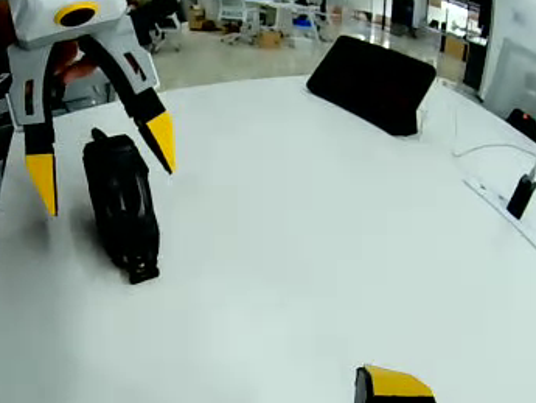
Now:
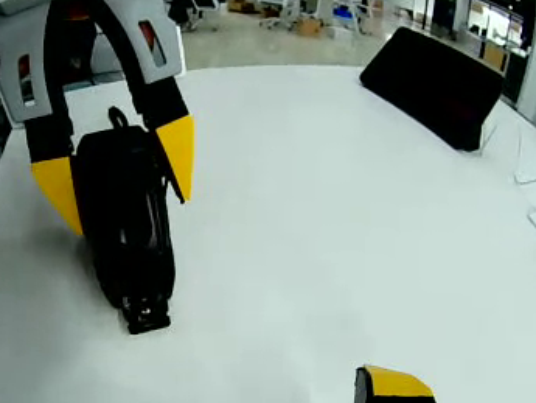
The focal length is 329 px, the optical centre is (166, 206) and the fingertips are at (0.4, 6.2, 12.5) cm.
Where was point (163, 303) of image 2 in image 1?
[153, 259]
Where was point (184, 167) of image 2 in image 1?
[168, 148]
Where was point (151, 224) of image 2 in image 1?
[140, 197]
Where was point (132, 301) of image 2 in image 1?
[130, 258]
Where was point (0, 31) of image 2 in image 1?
[18, 61]
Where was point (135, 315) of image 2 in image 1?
[134, 268]
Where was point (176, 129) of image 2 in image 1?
[159, 122]
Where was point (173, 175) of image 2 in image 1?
[161, 152]
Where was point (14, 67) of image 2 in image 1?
[22, 88]
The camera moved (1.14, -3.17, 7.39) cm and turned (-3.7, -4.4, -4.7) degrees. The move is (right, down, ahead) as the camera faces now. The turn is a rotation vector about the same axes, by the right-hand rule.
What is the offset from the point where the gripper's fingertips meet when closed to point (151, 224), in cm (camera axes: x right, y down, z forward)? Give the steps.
In image 1: (140, 197)
Lens distortion: small
With the camera's turn undone = (140, 197) rotated by (3.7, 4.4, 4.7) degrees = (167, 175)
Disparity in y = 175 - 224 = -49 px
Pixels from centre = 175 - 206 = -31 px
Depth = (focal length × move down - pixels from centre × move ahead) / disparity = (329 × (-3.17) - (-31) × 7.39) / (-49) = (-1042.93 - (-229.09)) / (-49) = -813.84 / (-49) = 16.6 cm
Right of the camera = (x - centre x) × depth / focal length = (151 - 166) × 16.6 / 329 = -0.8 cm
Down from the camera = (y - centre y) × depth / focal length = (224 - 206) × 16.6 / 329 = 0.9 cm
Offset = (right, down, depth) - fingertips = (-0.8, 0.9, 16.6) - (0.4, 6.2, 12.5) = (-1.2, -5.3, 4.1) cm
Between the fingers? no
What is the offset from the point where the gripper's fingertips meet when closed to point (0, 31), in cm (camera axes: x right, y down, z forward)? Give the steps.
In image 1: (18, 61)
Lens distortion: too large to triangulate
Depth ≈ 13.6 cm
Right of the camera ≈ -8.5 cm
Down from the camera ≈ -8.9 cm
Offset = (right, down, depth) - fingertips = (-8.5, -8.9, 13.6) - (0.4, 6.2, 12.5) = (-8.9, -15.1, 1.1) cm
Between the fingers? no
